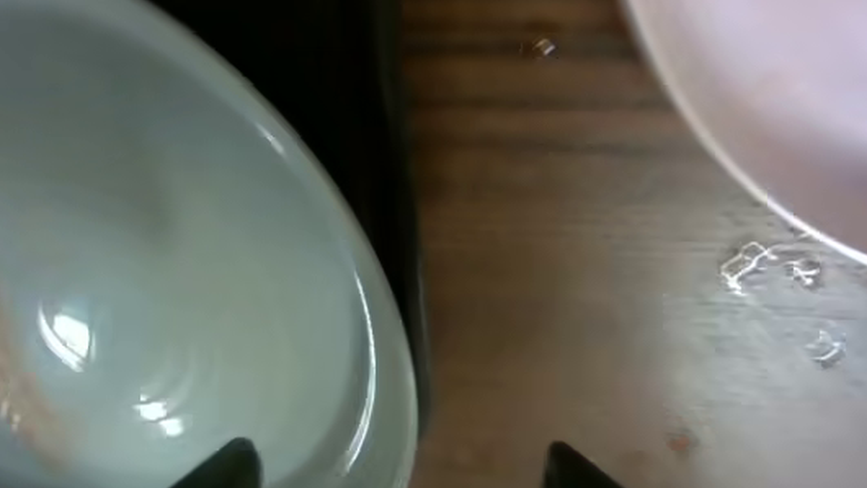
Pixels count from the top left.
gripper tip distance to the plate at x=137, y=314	4 inches.
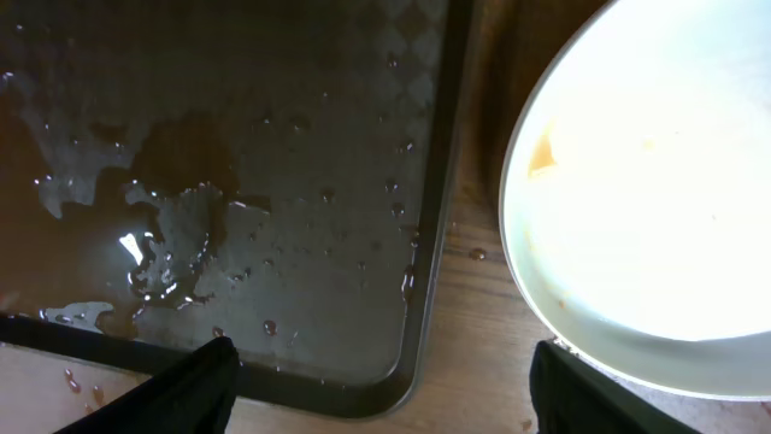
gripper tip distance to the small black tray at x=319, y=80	5 inches.
